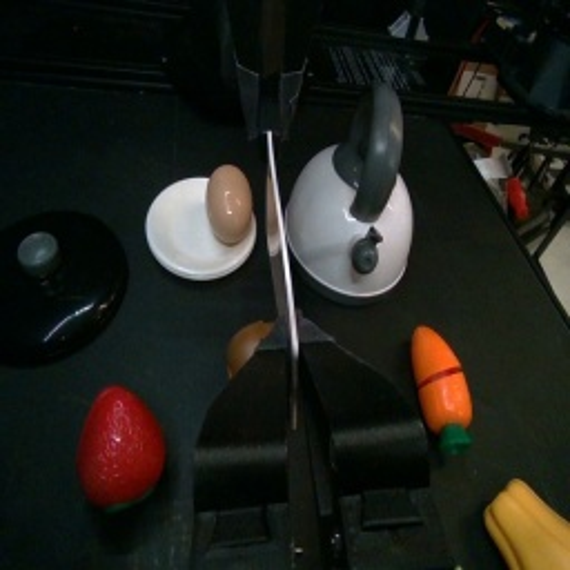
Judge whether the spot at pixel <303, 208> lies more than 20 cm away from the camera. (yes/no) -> yes
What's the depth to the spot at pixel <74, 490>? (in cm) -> 22.5 cm
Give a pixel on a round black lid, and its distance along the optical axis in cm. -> <50, 279>, 28.2 cm
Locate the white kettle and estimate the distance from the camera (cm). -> <357, 223>, 30.4 cm
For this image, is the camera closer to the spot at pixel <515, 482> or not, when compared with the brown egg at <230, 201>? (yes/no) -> yes
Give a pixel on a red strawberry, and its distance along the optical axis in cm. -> <123, 446>, 20.2 cm
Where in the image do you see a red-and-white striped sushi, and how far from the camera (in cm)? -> I don't see a red-and-white striped sushi.
